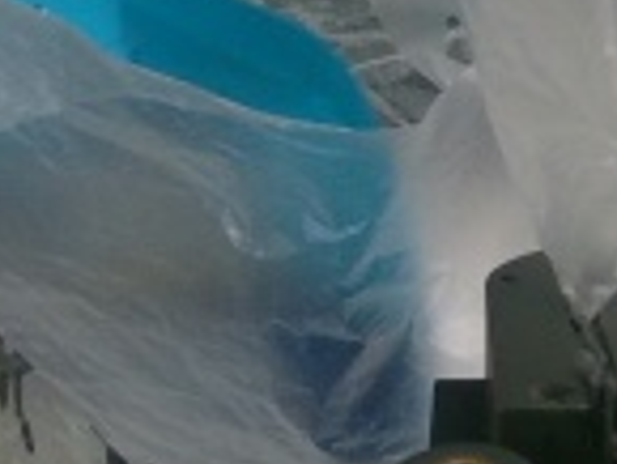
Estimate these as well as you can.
Question: Please tell me whether the spot at pixel (563, 342) or the spot at pixel (563, 232) is farther from the camera.
Answer: spot at pixel (563, 232)

Question: Range to the spot at pixel (572, 36) (inches)? Leave out the unit.
Answer: 4.2

Question: What is the distance between the camera and the spot at pixel (465, 249) (inches)? Leave out the unit.
Answer: 5.4

